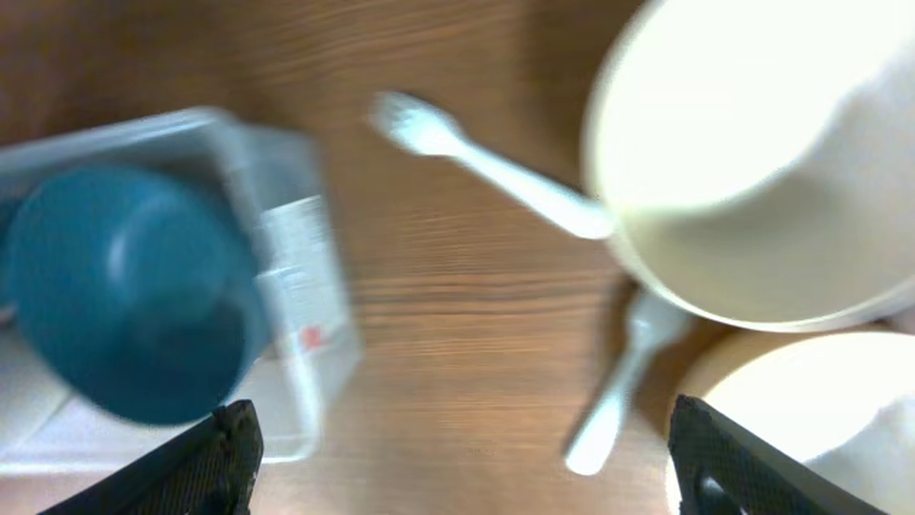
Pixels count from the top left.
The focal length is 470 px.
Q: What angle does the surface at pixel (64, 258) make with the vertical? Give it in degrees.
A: 15°
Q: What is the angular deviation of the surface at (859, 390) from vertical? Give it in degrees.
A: 89°
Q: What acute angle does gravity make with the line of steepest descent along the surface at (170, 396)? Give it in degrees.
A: 9°
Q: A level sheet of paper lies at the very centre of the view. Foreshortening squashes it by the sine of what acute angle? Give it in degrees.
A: 71°
